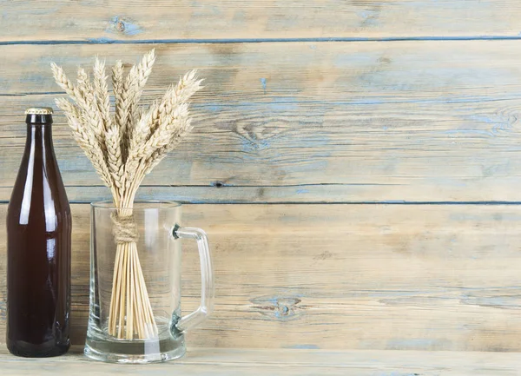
What's the 3D distance the mug handle at (204,278) to the bundle of wheat ears at (127,164)? (in m) Return JSON. Answer: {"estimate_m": 0.143}
Find the depth of the brown glass beer bottle at (38,248). (in m) Return JSON. Answer: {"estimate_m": 1.026}
how far apart the brown glass beer bottle at (38,248) and the glass beer mug at (141,283)
(in m) Return JSON. Answer: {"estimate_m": 0.117}
The mug base at (135,350) — depth? (in m) Return JSON. Answer: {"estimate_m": 1.001}
What depth does the camera see the mug handle at (204,278) at? (in m) Return JSON. Answer: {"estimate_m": 1.019}
Depth estimate for the point at (292,170), please. (in m) Return JSON. Answer: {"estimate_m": 1.099}
Range to the glass beer mug at (141,283)? (in m) Return JSON. Answer: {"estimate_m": 1.001}
So how far away from us is the bundle of wheat ears at (127,164) in this picture? (in m) Return JSON. Answer: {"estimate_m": 0.987}
